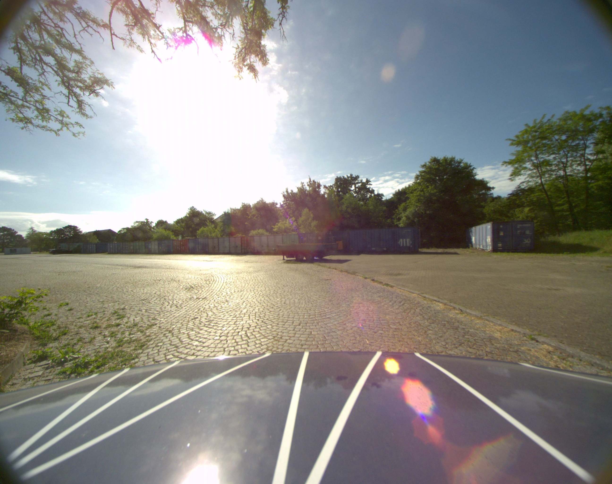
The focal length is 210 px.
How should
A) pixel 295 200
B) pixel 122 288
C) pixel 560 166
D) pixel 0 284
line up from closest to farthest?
1. pixel 122 288
2. pixel 0 284
3. pixel 560 166
4. pixel 295 200

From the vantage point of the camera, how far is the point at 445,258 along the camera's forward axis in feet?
49.5

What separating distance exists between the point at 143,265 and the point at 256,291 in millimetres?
17306

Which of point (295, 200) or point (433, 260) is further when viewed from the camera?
point (295, 200)

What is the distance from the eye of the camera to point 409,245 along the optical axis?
2124 centimetres

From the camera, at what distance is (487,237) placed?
19.7 meters

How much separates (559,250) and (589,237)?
252 centimetres

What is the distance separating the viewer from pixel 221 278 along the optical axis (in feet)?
34.6

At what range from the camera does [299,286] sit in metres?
7.71

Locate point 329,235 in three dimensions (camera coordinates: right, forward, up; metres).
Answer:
(2.55, 24.71, 0.96)

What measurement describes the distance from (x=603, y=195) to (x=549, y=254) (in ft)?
58.7

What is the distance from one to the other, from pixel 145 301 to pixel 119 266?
57.3 feet

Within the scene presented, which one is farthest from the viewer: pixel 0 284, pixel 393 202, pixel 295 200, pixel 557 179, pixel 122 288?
pixel 393 202

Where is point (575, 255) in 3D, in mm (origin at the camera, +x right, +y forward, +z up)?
(16597, 13292, -681)

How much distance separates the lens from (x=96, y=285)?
29.6ft

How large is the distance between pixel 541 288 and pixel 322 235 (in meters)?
19.5

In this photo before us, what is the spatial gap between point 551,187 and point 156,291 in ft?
142

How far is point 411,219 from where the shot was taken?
33.6m

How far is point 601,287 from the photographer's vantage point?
6.22m

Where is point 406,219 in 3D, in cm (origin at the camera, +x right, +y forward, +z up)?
(1570, 3401, 396)

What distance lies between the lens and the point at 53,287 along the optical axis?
8.55 meters

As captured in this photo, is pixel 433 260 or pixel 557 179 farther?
pixel 557 179

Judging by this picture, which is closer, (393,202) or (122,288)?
(122,288)
